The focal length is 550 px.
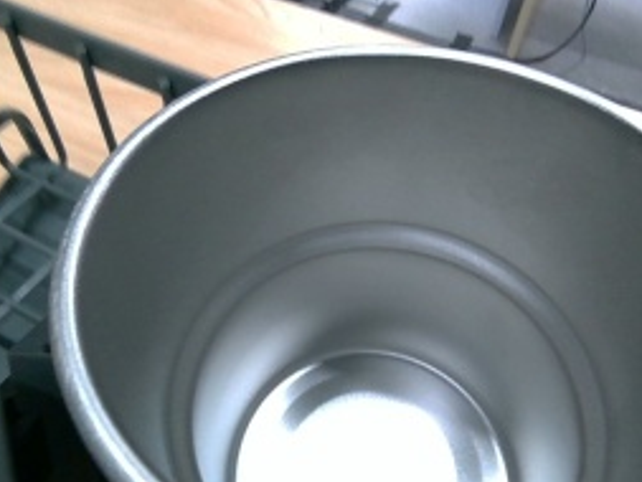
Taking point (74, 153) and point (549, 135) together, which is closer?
point (549, 135)

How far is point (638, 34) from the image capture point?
1.640 m

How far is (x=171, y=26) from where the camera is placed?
0.338m

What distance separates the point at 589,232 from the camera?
78 millimetres

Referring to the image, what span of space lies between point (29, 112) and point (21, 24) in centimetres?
14.4

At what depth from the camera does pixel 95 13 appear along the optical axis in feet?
1.128

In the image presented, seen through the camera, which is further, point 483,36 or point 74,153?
point 483,36

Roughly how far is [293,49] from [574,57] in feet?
4.878

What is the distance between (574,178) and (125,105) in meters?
0.263

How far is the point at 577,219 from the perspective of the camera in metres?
0.080

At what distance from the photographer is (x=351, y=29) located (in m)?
0.345

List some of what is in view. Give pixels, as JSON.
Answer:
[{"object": "metal cup", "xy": [422, 305]}]

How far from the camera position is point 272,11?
353 millimetres

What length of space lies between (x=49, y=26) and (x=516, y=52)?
1533mm

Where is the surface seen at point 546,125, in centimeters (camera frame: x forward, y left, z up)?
(7.7, -3.2, 1.6)

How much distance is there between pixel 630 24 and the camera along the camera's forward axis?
1673mm

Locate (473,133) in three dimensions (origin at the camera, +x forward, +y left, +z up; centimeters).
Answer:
(8.4, -2.3, 1.7)
